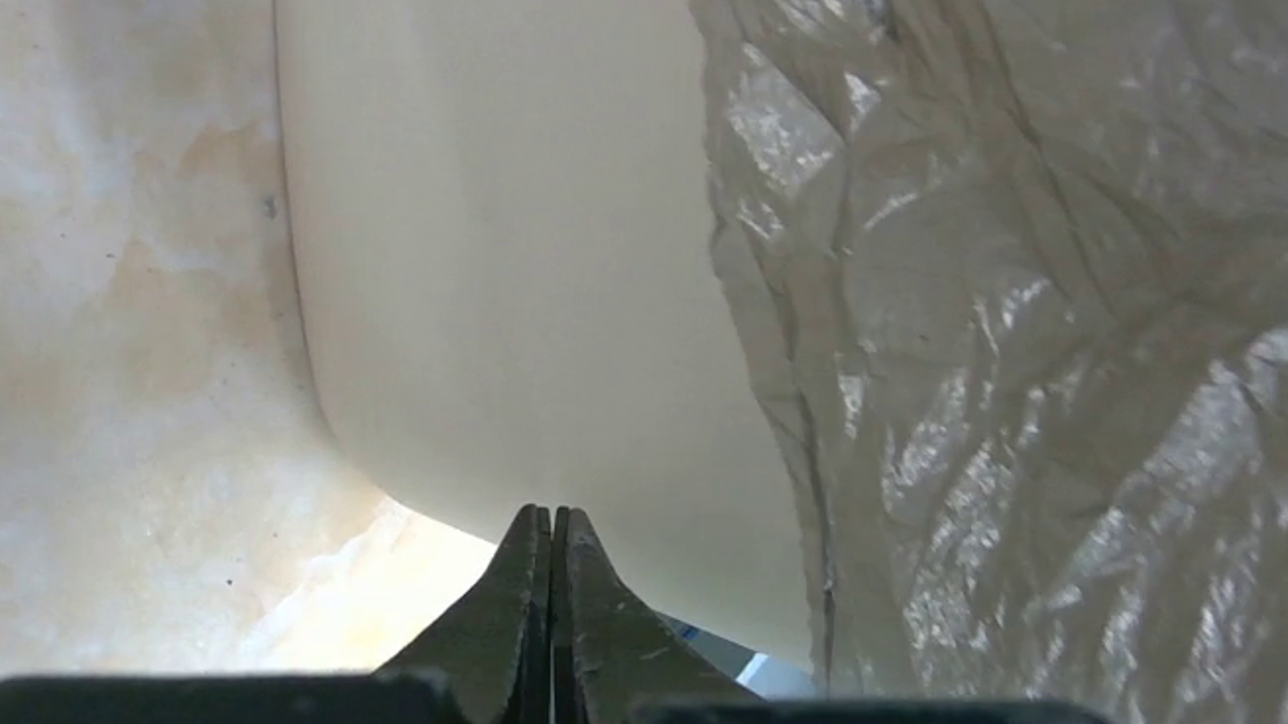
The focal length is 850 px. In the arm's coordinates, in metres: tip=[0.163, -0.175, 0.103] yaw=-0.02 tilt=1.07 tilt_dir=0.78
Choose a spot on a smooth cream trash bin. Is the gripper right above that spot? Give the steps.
Smooth cream trash bin: at (533, 229)
Spot straight below the gripper: (552, 513)
Gap right in the picture ≈ 0.003 m
Gap up in the picture ≈ 0.049 m
Picture right, in the arm's axes = (cos(yaw), sin(yaw)) = (cos(-0.02), sin(-0.02)) = (1.000, -0.020)
Picture up, in the arm's axes = (-sin(yaw), cos(yaw)) = (0.020, 1.000)
Move = gap right × picture right + gap up × picture up = 0.003 × (1.000, -0.020) + 0.049 × (0.020, 1.000) = (0.004, 0.049) m
Target = tip + move = (0.163, -0.175) + (0.004, 0.049) = (0.167, -0.126) m
Length of the move = √(0.004² + 0.049²) = 0.049 m
Lined up (within 0.02 m)? 0.049 ≥ 0.02, so no
